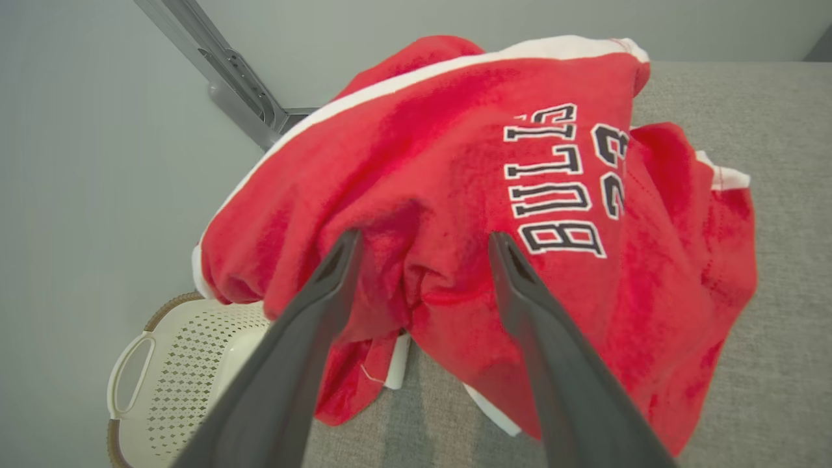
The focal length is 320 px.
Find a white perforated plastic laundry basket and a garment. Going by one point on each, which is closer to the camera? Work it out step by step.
White perforated plastic laundry basket: pixel (200, 337), depth: about 53.6 cm
Garment: pixel (472, 143), depth: about 11.2 cm
Compare the depths: 11.2 < 53.6
Closer: garment
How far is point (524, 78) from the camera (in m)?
0.130
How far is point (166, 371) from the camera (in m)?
0.493
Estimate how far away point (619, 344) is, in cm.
10.3
